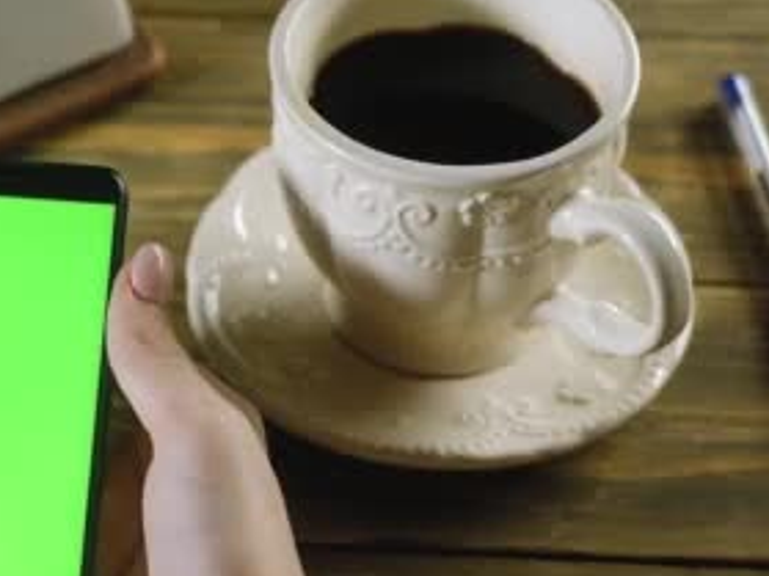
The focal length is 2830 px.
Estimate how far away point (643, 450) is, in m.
0.757
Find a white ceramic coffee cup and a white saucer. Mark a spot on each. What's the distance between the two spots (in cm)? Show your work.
White ceramic coffee cup: pixel (469, 219), depth ≈ 70.0 cm
White saucer: pixel (370, 398), depth ≈ 74.9 cm
Offset in the image plane ≈ 4.9 cm
Depth offset = 74.9 - 70.0 = 4.9 cm
Distance = sqrt(offset in the image plane^2 + depth offset^2) = sqrt(4.9^2 + 4.9^2) = 6.9 cm
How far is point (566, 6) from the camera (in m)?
0.740
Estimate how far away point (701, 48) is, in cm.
84.3
